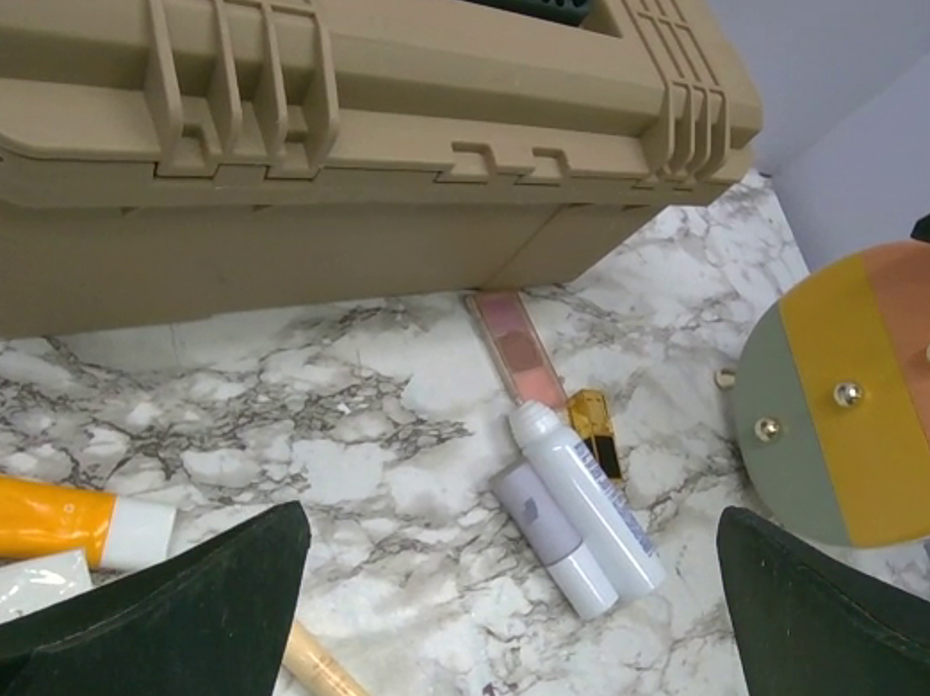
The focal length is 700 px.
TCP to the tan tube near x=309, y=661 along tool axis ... 6 cm
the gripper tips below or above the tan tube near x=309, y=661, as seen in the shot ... above
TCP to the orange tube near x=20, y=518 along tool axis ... 9 cm
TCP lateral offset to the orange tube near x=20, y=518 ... left: 23 cm
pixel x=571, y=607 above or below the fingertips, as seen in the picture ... below
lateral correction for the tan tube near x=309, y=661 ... left
